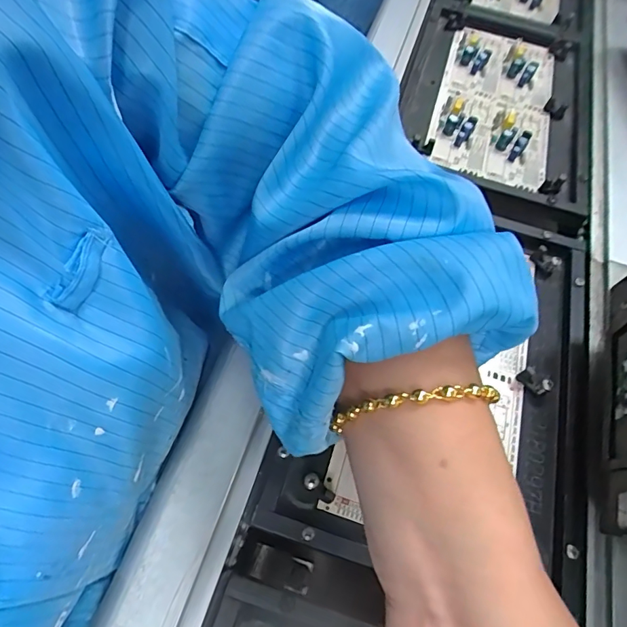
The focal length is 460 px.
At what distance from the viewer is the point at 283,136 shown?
188 mm

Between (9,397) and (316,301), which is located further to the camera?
(316,301)

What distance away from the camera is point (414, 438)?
0.15m

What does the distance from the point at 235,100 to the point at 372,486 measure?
0.490 feet

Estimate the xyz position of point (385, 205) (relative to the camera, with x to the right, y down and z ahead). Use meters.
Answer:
(0.027, -0.040, 0.169)

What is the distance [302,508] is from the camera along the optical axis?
25.2 centimetres

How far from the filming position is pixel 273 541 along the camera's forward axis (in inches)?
11.47

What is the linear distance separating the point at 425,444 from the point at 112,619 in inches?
6.85

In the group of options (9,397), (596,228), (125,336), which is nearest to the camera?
(9,397)

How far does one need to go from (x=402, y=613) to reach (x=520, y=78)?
53.8cm

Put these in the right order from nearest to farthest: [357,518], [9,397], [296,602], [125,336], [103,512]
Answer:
[9,397] → [125,336] → [103,512] → [296,602] → [357,518]

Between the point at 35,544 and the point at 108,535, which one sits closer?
the point at 35,544

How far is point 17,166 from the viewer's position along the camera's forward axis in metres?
0.12

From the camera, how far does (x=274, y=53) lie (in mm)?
172

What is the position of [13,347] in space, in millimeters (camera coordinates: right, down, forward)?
(-86, 10, 131)

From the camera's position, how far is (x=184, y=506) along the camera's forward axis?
0.24 meters

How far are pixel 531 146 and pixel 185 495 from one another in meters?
0.41

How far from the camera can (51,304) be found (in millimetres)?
143

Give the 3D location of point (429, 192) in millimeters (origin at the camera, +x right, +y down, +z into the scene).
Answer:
(41, -43, 161)

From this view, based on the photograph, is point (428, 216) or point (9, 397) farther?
point (428, 216)

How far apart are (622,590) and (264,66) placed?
30.1cm

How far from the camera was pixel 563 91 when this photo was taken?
0.48 metres

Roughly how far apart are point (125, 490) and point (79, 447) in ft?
0.14
